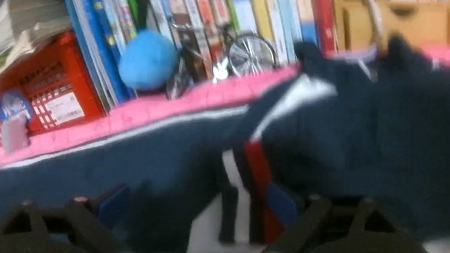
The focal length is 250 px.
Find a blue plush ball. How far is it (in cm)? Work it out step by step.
Pixel: (149, 60)
Endpoints: (135, 89), (162, 35)
Apparent size = √((162 − 135)² + (89 − 35)²) = 60 px
Real size ≈ 7.3 cm
Depth = focal length × real size ÷ apparent size = 250 × 7.3 ÷ 60 = 30.4 cm
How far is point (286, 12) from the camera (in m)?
0.313
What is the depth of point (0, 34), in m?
0.226
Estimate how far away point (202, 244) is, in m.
0.121
